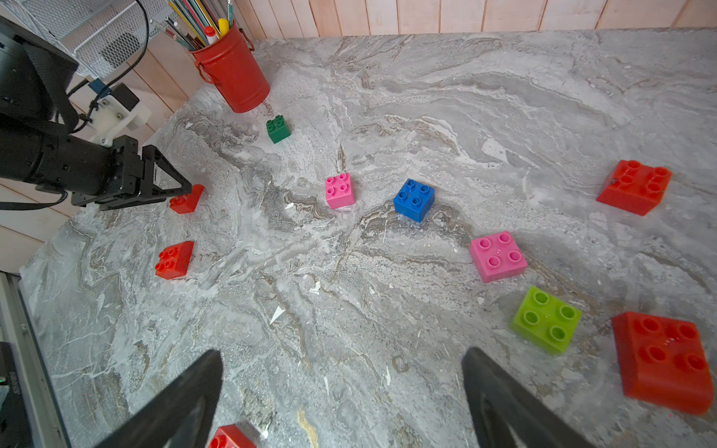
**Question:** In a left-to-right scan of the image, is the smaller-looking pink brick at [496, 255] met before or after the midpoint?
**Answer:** after

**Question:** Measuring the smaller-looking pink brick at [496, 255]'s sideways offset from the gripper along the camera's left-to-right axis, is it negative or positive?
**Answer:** positive

